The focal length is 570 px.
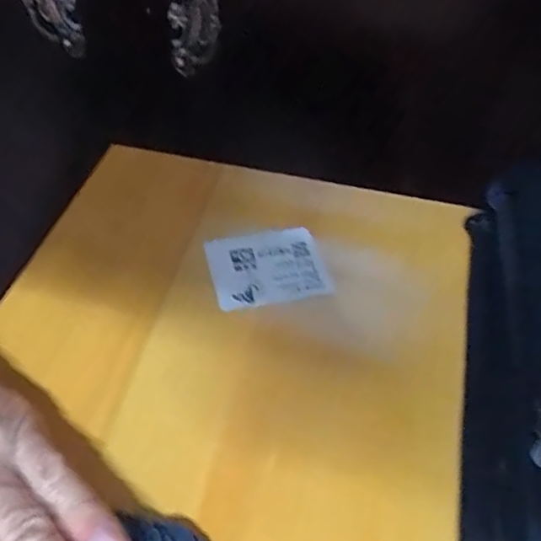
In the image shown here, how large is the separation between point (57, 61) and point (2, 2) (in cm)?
5.6

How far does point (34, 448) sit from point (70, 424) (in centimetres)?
3.3

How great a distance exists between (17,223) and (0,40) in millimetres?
185

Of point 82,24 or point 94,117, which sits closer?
point 82,24

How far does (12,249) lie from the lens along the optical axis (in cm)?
60.0

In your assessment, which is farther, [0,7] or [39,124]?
[39,124]

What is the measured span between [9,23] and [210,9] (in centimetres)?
17.2

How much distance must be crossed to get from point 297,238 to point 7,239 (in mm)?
398

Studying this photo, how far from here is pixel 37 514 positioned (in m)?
0.185

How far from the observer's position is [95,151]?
0.513m

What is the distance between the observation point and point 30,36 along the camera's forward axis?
46.2cm

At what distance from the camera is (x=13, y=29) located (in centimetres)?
46.2

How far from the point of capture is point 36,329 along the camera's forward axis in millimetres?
267

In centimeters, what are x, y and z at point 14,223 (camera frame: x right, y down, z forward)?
(-26.1, -4.8, 58.2)

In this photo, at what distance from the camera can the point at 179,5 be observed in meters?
0.417

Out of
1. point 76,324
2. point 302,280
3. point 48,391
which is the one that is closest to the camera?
point 48,391

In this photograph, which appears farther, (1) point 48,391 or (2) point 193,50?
(2) point 193,50

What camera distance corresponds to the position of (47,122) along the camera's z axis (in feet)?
1.675

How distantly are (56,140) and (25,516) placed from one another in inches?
15.98

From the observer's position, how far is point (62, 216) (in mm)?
313

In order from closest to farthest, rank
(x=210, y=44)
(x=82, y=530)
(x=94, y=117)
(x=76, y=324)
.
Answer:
(x=82, y=530) < (x=76, y=324) < (x=210, y=44) < (x=94, y=117)

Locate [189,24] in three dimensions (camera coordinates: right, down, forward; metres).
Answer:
(-0.061, -0.184, 0.426)

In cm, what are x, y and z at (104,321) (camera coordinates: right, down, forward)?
(-8.0, 2.5, 27.6)
